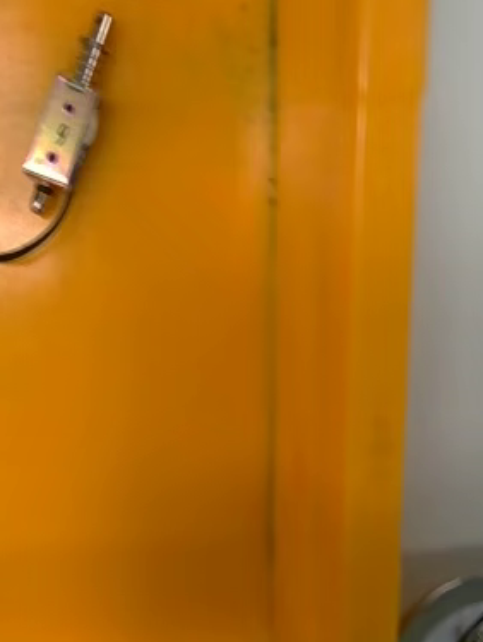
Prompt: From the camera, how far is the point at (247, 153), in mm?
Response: 226 mm

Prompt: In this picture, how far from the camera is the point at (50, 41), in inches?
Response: 8.3 in

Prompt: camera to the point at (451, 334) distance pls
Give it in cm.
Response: 24.8 cm

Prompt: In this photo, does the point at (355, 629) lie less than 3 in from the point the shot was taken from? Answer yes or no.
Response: no

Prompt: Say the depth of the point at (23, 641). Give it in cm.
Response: 23.2 cm

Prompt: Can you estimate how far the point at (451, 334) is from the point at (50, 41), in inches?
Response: 6.5 in

